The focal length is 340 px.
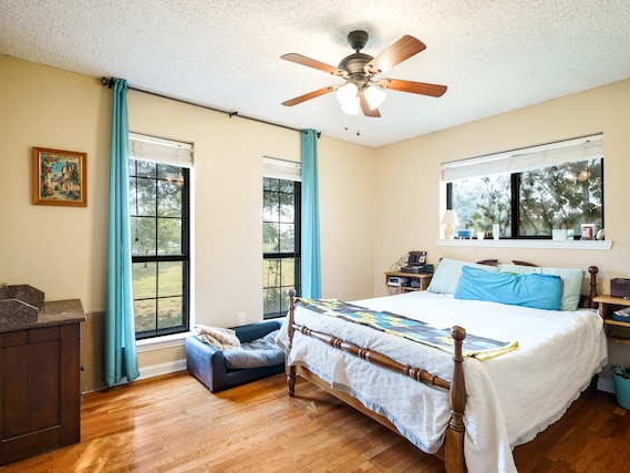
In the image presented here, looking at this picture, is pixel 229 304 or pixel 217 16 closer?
pixel 217 16

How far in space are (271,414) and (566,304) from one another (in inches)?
99.4

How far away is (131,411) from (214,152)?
2.36 meters

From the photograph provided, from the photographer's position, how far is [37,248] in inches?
107

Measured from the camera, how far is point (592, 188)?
307 cm

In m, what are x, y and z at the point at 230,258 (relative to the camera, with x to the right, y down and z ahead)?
(-0.87, 0.23, 3.63)

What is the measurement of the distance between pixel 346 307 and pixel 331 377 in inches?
23.8

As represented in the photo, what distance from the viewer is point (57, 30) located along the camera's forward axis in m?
2.26

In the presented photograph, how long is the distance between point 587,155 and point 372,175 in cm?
252

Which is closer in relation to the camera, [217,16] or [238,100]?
[217,16]

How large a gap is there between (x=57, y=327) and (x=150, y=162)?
1.67 metres

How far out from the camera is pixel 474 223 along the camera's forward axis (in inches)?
155

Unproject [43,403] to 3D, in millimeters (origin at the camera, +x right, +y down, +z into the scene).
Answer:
(-1622, 1002, 2130)

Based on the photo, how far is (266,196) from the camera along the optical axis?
4029 mm

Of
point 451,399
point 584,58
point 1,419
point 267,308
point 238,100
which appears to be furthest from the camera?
point 267,308

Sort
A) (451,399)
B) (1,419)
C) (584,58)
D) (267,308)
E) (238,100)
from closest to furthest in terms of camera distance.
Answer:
(451,399) < (1,419) < (584,58) < (238,100) < (267,308)

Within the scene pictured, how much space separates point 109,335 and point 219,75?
2.28m

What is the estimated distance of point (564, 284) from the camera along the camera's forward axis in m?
2.84

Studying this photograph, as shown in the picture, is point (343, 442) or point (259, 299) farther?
point (259, 299)

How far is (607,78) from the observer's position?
8.78 ft

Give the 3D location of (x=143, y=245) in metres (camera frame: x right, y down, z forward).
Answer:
(-1.59, 0.08, 3.27)

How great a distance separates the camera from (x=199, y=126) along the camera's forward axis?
135 inches

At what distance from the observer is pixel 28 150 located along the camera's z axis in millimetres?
2681
